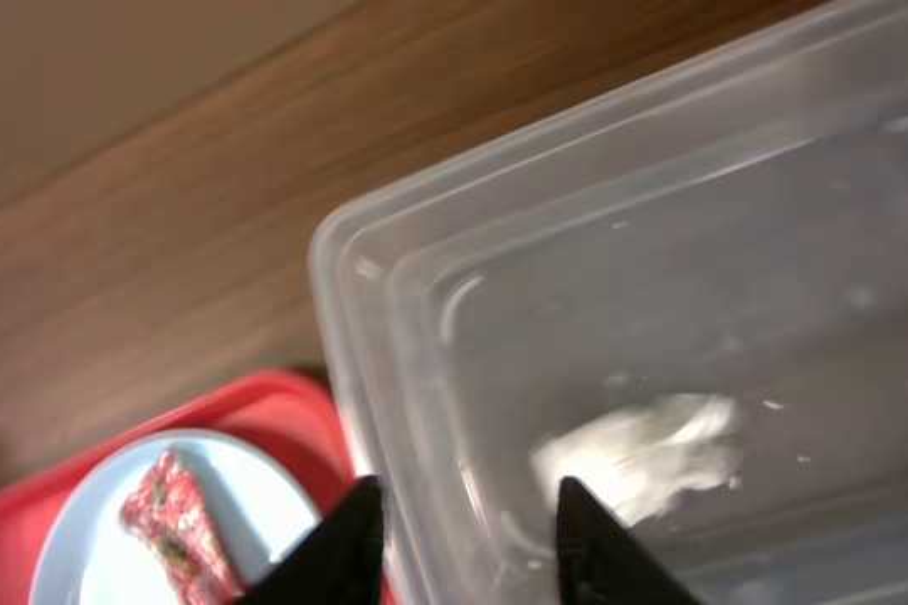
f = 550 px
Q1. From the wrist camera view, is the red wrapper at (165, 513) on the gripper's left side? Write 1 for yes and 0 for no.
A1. 1

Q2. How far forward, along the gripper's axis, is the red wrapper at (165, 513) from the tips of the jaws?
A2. About 0.151 m along the axis.

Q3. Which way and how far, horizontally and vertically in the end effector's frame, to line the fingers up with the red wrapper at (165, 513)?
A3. You'd move 0.169 m left and 0.160 m down.

